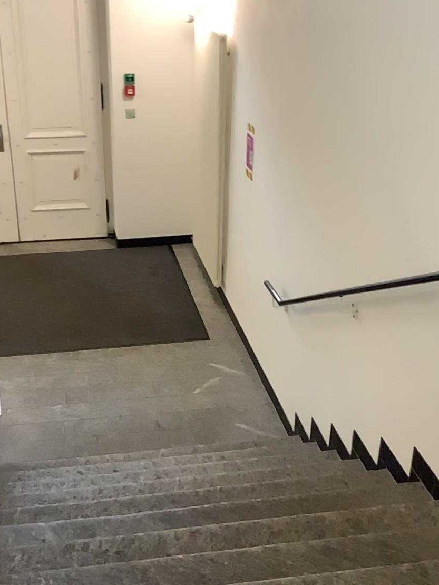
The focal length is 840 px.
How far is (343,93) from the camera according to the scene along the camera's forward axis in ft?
13.3

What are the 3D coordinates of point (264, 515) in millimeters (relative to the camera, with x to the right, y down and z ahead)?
(163, 811, 3045)

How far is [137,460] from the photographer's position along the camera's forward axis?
438 cm

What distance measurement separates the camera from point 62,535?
285 cm

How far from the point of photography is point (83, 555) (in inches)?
101

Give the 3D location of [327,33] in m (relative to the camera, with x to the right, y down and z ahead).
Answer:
(0.53, -1.28, 4.23)

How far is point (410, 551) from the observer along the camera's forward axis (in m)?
2.44

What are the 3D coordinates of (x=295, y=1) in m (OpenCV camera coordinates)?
(0.42, -1.60, 4.72)

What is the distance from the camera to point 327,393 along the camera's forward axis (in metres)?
4.54

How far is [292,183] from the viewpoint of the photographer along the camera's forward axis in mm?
4979

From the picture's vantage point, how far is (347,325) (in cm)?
421

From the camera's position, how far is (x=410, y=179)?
11.0ft
